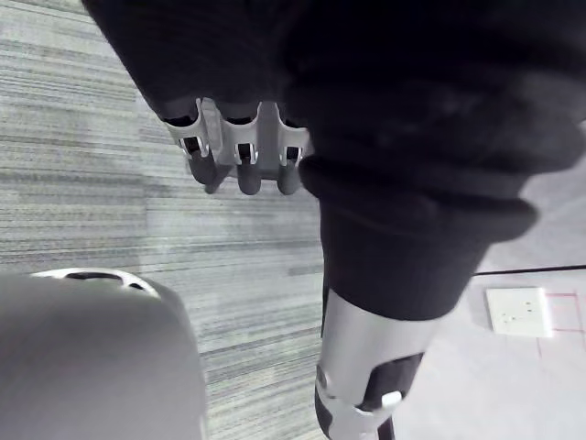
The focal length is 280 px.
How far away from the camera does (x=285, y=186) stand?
13.6 centimetres

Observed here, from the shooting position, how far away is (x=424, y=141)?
43mm

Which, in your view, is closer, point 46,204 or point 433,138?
point 433,138

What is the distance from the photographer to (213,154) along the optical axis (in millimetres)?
138

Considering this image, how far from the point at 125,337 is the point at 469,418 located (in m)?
0.722

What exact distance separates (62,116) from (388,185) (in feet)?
2.127

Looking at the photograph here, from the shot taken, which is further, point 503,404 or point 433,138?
point 503,404

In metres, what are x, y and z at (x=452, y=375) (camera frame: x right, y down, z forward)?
(0.338, 0.328, 0.611)

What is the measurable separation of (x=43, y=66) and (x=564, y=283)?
960 mm

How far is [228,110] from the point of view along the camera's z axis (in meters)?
0.105

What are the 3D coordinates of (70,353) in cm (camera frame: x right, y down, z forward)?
(-9.6, 5.3, 11.4)

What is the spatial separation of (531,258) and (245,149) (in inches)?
21.94

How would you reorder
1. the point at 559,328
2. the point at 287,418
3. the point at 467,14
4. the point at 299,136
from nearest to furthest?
the point at 467,14, the point at 299,136, the point at 559,328, the point at 287,418

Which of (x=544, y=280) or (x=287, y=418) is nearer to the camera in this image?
(x=544, y=280)

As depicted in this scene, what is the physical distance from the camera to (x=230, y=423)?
55.9 cm

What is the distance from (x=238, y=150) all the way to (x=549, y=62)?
0.377 feet

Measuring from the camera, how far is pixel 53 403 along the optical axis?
10.1cm

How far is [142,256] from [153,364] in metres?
0.445

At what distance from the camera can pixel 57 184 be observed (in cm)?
47.2

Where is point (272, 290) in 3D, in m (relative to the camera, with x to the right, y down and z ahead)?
(-0.066, 0.145, 0.640)

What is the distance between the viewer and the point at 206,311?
0.562 m

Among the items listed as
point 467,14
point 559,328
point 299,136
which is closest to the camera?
point 467,14

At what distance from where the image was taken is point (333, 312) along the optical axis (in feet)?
0.241
